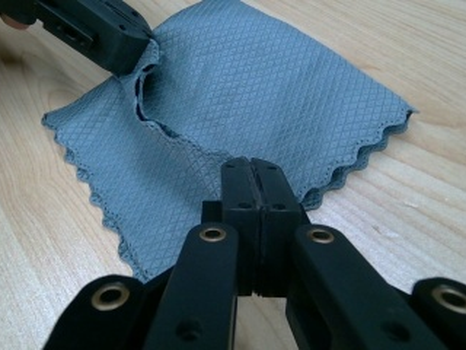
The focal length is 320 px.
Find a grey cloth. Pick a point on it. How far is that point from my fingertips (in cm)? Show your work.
Where the fingertips would meet: at (247, 193), depth ≈ 11.2 cm
Grey cloth: at (236, 91), depth ≈ 13.1 cm
Forward = object depth - fingertip depth = 13.1 - 11.2 = 1.9 cm
Right of the fingertips ≈ -0.3 cm
Down from the fingertips ≈ -4.1 cm
Distance = sqrt(forward^2 + right^2 + down^2) = sqrt(1.9^2 + (-0.3)^2 + (-4.1)^2) = 4.5 cm
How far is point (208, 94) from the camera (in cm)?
13.3
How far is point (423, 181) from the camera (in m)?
0.123
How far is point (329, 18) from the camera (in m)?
0.182
